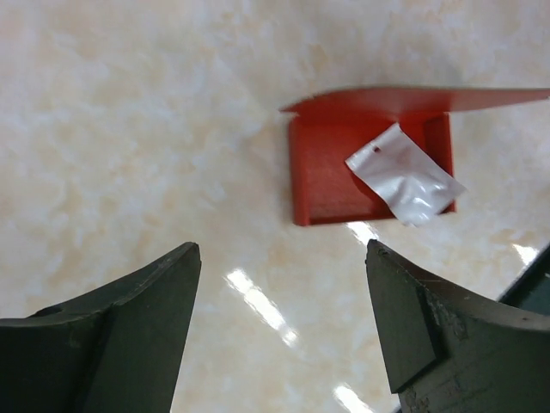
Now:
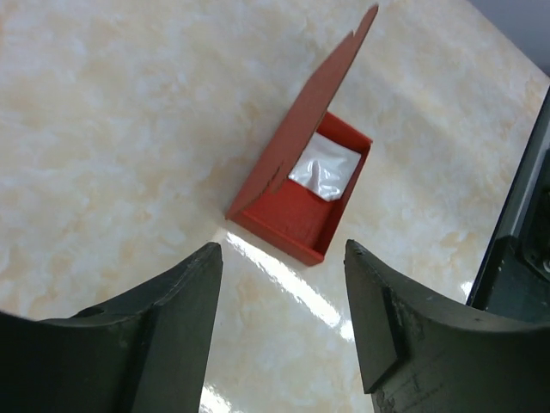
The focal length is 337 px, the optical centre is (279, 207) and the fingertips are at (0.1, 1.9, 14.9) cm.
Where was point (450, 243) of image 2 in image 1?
[501, 240]
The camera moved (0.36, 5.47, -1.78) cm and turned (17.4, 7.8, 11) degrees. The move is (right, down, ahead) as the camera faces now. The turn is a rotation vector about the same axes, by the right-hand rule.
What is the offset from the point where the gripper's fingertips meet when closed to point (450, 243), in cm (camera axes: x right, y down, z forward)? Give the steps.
In image 1: (501, 240)
Lens distortion: small
Without the rotation = (501, 240) rotated by (-17.4, -7.8, -11) degrees = (462, 303)
Parallax in y = 303 - 243 = 60 px
Pixels from centre = 303 - 207 = 96 px
Depth = (focal length * move down - pixels from centre * move ahead) / parallax = (337 * 5.47 - 96 * (-1.78)) / 60 = (1843.39 - (-170.88)) / 60 = 2014.27 / 60 = 33.6 cm
Right of the camera ~ 17.3 cm
Down from the camera ~ 3.7 cm
From the fingertips = (right, down, depth) - fingertips = (17.3, 3.7, 33.6) - (0.1, 1.9, 14.9) = (17.2, 1.8, 18.7) cm
Between the fingers? no
